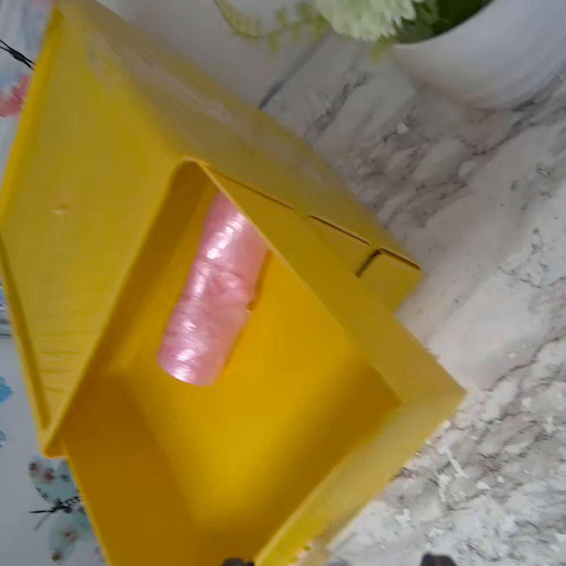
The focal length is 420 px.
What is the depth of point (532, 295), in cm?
29.5
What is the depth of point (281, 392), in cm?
22.9
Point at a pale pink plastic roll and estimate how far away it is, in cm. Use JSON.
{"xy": [206, 322], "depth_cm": 22.3}
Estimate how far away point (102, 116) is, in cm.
21.7
